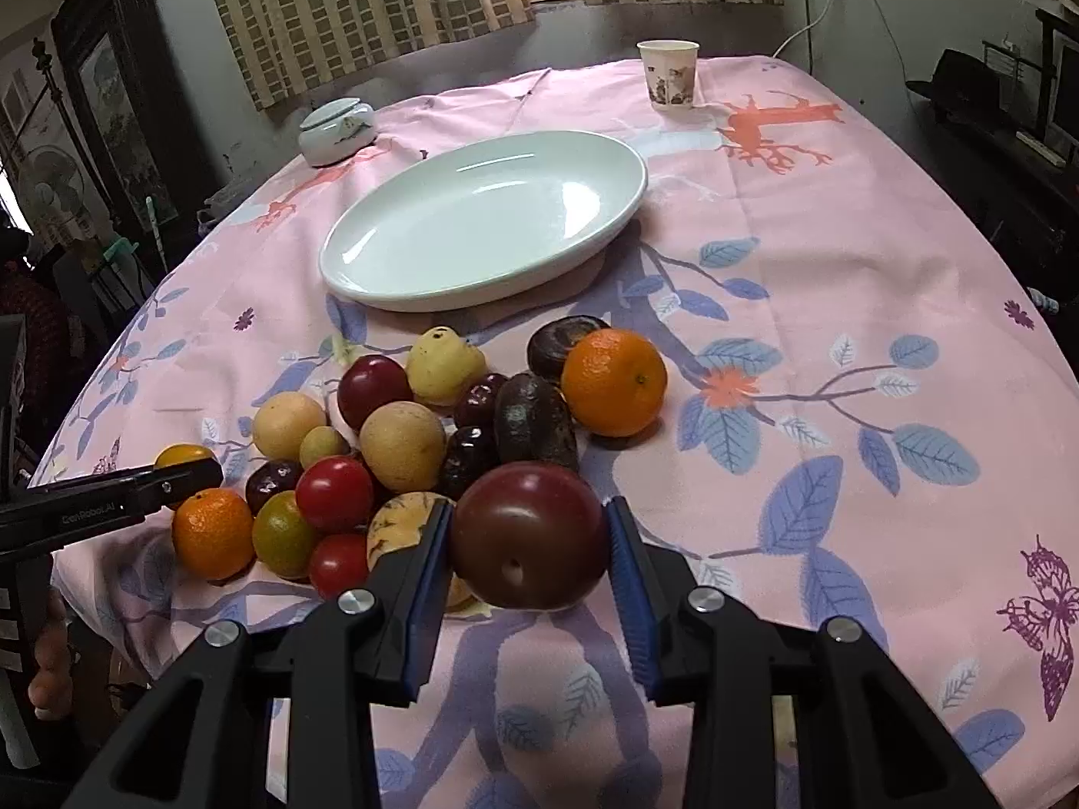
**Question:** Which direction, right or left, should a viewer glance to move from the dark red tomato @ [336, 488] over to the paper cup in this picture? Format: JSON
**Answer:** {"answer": "right"}

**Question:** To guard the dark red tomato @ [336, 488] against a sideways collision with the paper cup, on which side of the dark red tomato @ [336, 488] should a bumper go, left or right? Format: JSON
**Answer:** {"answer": "right"}

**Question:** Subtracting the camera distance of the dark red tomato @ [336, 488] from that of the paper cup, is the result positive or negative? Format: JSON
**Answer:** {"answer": "positive"}

